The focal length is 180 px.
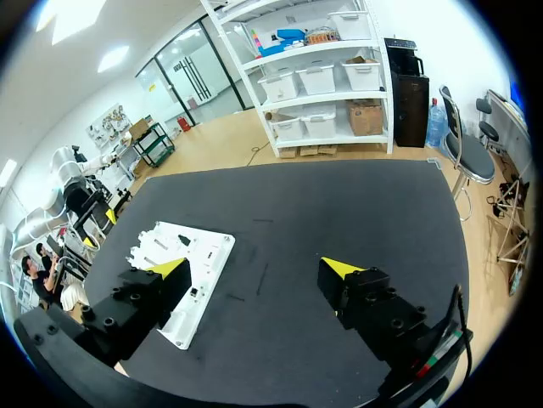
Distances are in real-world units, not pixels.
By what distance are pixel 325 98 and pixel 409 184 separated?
1121 millimetres

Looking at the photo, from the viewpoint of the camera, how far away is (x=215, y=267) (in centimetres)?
30.4

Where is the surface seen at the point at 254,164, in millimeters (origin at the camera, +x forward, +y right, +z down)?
(1697, -63, -327)

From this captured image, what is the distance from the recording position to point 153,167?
9.444ft

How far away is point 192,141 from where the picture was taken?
2.908 m

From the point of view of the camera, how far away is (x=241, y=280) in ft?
0.954

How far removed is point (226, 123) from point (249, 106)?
0.563 meters

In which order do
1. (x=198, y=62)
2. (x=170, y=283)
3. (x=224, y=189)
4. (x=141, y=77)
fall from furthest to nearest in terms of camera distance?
(x=141, y=77), (x=198, y=62), (x=224, y=189), (x=170, y=283)

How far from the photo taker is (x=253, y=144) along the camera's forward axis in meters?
1.977

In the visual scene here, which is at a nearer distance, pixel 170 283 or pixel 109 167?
pixel 170 283

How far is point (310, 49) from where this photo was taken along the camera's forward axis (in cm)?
89.7

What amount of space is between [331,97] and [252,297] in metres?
1.340

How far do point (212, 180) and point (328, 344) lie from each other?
514 mm

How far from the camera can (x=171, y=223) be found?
470mm

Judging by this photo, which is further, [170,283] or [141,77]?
[141,77]

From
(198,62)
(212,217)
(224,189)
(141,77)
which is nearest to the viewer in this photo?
(212,217)

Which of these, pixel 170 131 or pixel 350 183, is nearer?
pixel 350 183

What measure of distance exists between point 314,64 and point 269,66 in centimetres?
51.8

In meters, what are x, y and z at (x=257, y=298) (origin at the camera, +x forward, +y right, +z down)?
(0.257, -0.006, 0.160)

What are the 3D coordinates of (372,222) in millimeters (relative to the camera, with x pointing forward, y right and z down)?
(268, 193, 41)

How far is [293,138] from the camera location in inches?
60.50

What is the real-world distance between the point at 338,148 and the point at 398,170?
1.244 m

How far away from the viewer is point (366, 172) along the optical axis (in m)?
0.343
